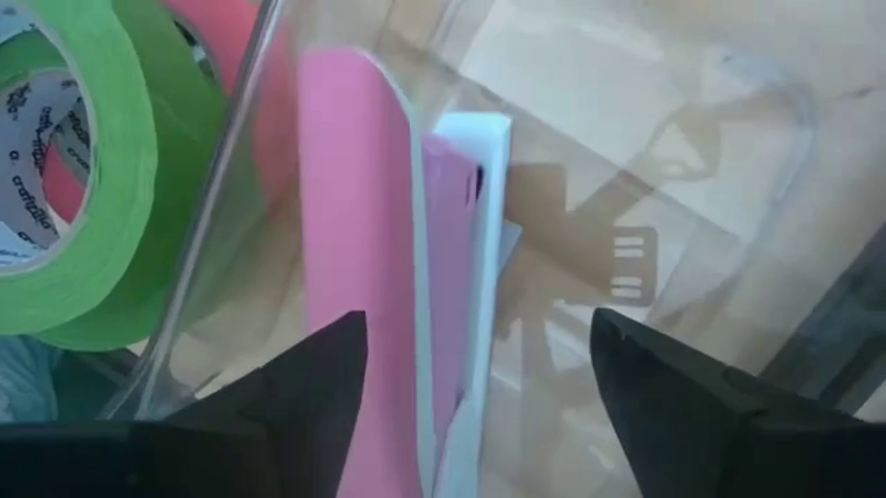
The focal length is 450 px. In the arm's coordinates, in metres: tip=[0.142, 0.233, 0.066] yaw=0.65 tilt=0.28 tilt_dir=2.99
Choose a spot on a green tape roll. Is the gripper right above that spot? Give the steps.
Green tape roll: at (85, 299)
Going straight down, the gripper lands at: (502, 266)
Error right in the picture ≈ -0.121 m
Error up in the picture ≈ -0.001 m
Picture right, in the arm's axes = (cos(yaw), sin(yaw)) = (cos(0.65), sin(0.65)) = (0.796, 0.605)
Picture up, in the arm's axes = (-sin(yaw), cos(yaw)) = (-0.605, 0.796)
Move = error right × picture right + error up × picture up = -0.121 × (0.796, 0.605) + (-0.001) × (-0.605, 0.796) = (-0.096, -0.074) m
Goal = tip + move = (0.142, 0.233) + (-0.096, -0.074) = (0.046, 0.159) m
Length of the move = √((-0.096)² + (-0.074)²) = 0.121 m
Lined up (within 0.02 m)? 0.121 ≥ 0.02, so no
